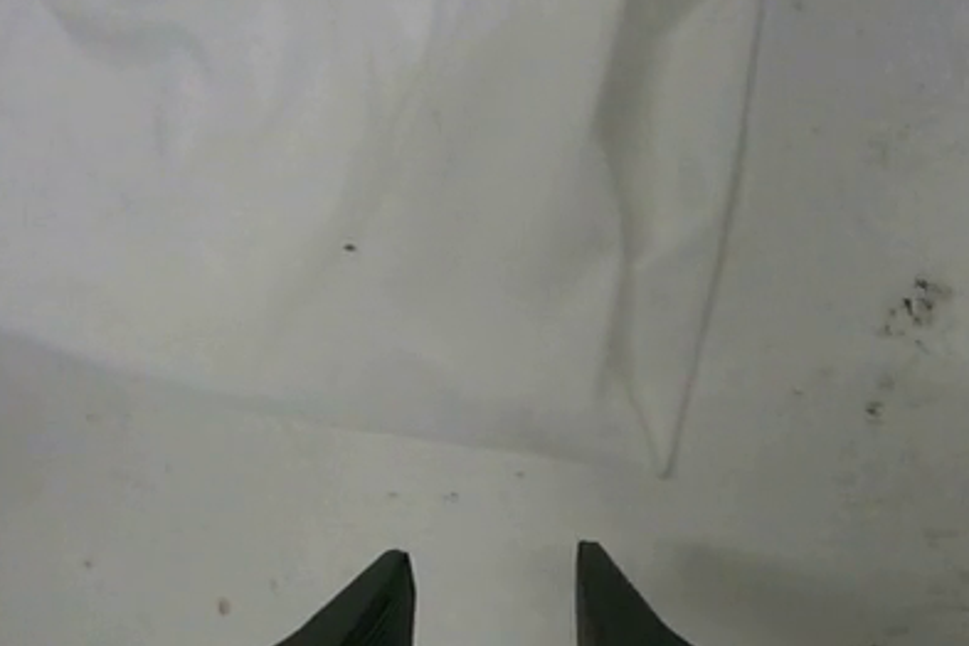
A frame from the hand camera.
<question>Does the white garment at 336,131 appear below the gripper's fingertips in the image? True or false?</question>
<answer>false</answer>
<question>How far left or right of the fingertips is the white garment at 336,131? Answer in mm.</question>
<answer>left: 37</answer>
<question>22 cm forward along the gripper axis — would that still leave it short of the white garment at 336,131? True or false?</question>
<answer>false</answer>
